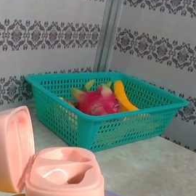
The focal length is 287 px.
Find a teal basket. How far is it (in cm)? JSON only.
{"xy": [126, 126], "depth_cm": 62.0}
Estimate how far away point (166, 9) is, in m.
0.764
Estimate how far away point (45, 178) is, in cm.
7.1
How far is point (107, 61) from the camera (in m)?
0.909
